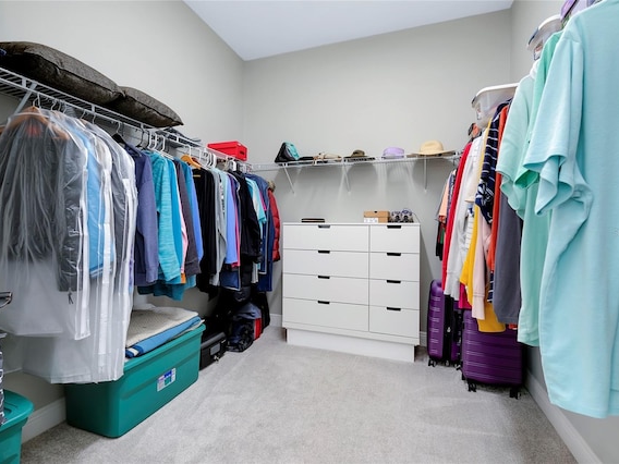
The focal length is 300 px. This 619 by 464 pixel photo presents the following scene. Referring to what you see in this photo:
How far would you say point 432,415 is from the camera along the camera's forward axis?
1673 millimetres

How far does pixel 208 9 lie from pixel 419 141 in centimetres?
213

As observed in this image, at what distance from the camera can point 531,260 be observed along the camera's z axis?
0.83 meters

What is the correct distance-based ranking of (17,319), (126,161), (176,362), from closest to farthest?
(17,319), (126,161), (176,362)

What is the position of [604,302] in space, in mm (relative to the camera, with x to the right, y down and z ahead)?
(601, 144, 630)

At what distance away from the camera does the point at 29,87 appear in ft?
4.02

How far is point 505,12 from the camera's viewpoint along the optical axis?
2536 millimetres

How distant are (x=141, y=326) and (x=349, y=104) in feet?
8.41

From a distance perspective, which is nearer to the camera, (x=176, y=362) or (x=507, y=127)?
(x=507, y=127)

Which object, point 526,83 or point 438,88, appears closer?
point 526,83

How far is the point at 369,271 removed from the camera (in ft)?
8.05

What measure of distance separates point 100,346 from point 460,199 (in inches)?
67.9

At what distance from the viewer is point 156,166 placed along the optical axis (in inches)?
63.4

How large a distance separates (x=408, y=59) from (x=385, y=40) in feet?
0.96

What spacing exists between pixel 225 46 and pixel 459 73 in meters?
2.22

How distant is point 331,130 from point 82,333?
2.59 m

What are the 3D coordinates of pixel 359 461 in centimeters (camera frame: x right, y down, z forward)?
(22, 101, 133)

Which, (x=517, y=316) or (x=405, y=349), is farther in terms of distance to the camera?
(x=405, y=349)

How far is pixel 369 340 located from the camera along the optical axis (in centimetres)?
248

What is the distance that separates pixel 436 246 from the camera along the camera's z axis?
8.54 ft

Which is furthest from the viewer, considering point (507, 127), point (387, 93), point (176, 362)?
point (387, 93)

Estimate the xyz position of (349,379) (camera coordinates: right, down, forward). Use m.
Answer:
(0.27, 1.01, 2.07)

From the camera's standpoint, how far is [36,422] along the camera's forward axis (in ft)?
4.71
